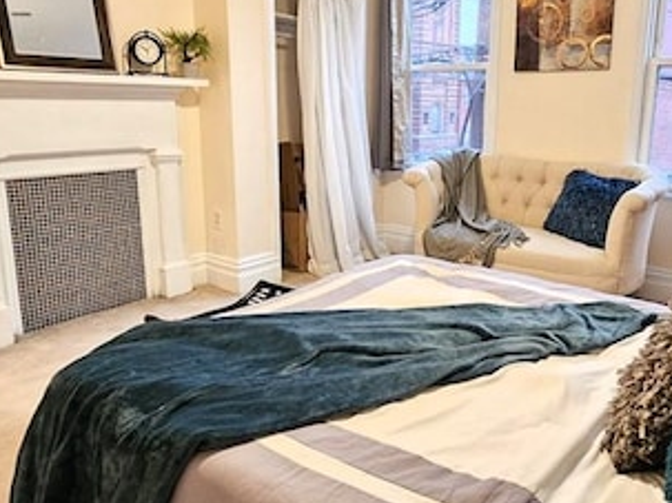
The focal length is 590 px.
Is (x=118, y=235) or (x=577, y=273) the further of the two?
(x=118, y=235)

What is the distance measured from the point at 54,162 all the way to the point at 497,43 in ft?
9.12

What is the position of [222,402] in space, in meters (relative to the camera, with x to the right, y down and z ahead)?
(-0.23, 0.31, 1.28)

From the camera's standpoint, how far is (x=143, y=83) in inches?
132

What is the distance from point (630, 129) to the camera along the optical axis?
3.39 meters

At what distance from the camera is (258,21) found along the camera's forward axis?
363 cm

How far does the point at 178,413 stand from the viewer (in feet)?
4.13

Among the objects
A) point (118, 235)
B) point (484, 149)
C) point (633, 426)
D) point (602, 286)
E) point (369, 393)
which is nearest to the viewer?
point (633, 426)

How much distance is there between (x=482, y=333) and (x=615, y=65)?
259 centimetres

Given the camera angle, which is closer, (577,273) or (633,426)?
(633,426)

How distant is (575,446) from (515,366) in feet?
1.05

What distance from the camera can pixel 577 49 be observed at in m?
3.53

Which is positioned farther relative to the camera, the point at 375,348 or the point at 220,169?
the point at 220,169

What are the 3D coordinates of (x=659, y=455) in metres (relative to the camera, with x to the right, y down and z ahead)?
(0.58, 0.36, 1.01)

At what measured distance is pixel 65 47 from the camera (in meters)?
3.13

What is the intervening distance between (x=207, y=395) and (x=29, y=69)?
7.69 ft

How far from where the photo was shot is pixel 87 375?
144 centimetres

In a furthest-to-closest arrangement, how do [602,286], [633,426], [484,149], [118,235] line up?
[484,149]
[118,235]
[602,286]
[633,426]

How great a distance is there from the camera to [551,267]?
2.99 meters

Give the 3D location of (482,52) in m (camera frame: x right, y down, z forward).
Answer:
(1.07, -1.43, 4.10)

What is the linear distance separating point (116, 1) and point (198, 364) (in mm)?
2616

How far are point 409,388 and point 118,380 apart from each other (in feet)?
2.13

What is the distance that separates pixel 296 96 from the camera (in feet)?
14.2
